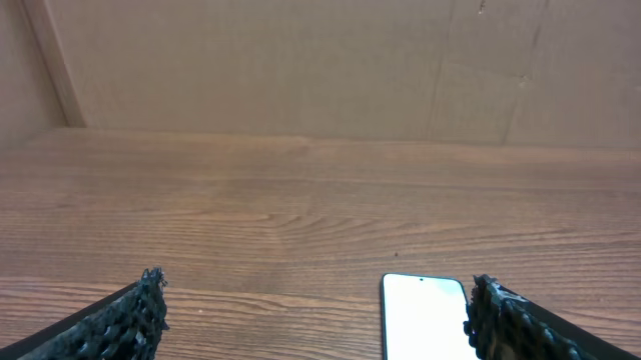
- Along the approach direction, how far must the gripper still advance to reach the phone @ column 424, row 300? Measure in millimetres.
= 145
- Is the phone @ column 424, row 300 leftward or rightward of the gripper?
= right
